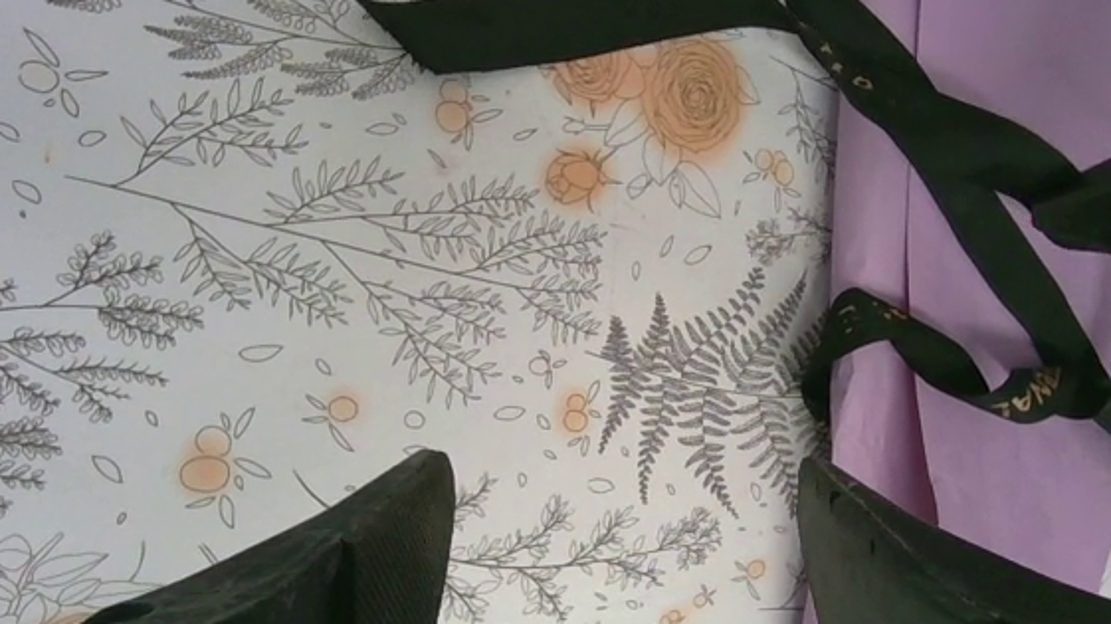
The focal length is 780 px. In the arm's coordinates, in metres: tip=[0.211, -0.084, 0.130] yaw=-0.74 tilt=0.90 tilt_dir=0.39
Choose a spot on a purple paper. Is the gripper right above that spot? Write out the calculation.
Purple paper: pixel (1034, 32)
Spot straight below the gripper: (454, 404)
Gap right in the picture ≈ 0.223 m
Gap up in the picture ≈ 0.140 m
Picture right, in the arm's axes = (cos(yaw), sin(yaw)) = (cos(-0.74), sin(-0.74)) = (0.738, -0.674)
Picture up, in the arm's axes = (-sin(yaw), cos(yaw)) = (0.674, 0.738)
Move = gap right × picture right + gap up × picture up = 0.223 × (0.738, -0.674) + 0.140 × (0.674, 0.738) = (0.259, -0.047) m
Goal = tip + move = (0.211, -0.084) + (0.259, -0.047) = (0.470, -0.131) m
Distance to move = √(0.259² + (-0.047)²) = 0.263 m
Lined up (within 0.02 m)? 0.263 ≥ 0.02, so no
